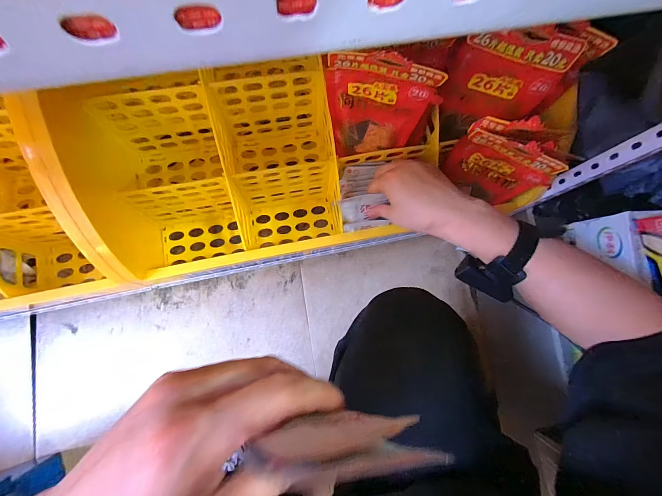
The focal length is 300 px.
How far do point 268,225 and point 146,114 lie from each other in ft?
0.781

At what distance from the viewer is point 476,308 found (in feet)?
2.436

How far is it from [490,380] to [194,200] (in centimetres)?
76.1

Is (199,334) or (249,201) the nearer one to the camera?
(249,201)

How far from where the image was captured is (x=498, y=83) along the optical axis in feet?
1.221

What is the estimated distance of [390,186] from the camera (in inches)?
14.37

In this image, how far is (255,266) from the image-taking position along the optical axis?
49.9cm

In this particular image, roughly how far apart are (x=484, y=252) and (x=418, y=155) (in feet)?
0.629

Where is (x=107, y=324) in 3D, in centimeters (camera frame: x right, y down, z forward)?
(-49.3, 16.8, 65.7)

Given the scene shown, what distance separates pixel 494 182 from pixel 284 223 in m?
0.352

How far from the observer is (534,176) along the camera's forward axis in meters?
0.406

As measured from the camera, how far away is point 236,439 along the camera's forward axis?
129 millimetres

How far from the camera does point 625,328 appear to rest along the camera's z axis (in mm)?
294

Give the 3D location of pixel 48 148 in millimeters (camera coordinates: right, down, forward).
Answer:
(-292, -103, 309)

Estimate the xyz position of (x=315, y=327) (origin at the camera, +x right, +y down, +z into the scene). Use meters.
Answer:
(-0.038, 0.190, 0.713)

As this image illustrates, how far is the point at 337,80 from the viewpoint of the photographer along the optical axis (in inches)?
13.81

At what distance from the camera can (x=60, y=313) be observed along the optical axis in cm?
64.2

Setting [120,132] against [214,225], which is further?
[214,225]

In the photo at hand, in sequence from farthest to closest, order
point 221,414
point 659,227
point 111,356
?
point 111,356
point 659,227
point 221,414

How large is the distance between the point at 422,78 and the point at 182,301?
2.137ft

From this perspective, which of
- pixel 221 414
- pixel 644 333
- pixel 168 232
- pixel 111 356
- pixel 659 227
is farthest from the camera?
pixel 111 356

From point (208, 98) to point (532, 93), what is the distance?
40.4 cm

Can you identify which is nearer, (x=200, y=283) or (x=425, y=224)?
(x=425, y=224)
